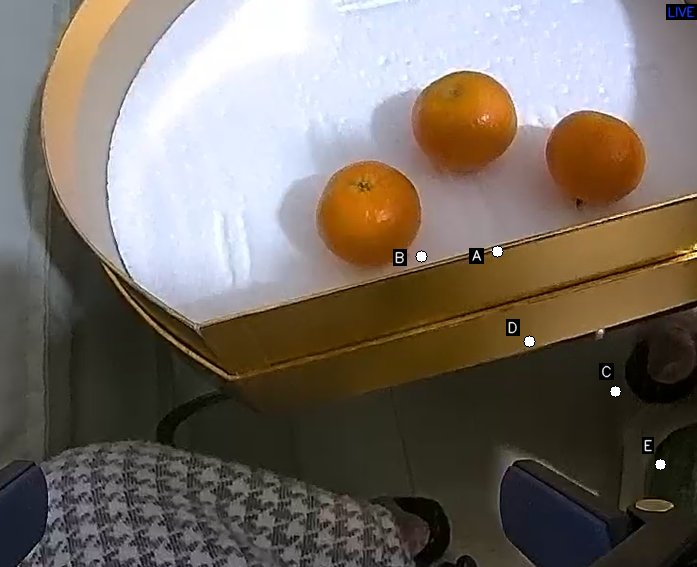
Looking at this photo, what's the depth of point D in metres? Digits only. 0.286
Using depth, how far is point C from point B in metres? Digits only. 0.413
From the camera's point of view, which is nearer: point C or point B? point B
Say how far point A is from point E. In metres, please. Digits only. 0.449
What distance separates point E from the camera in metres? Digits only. 0.573
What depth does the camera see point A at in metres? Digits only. 0.230
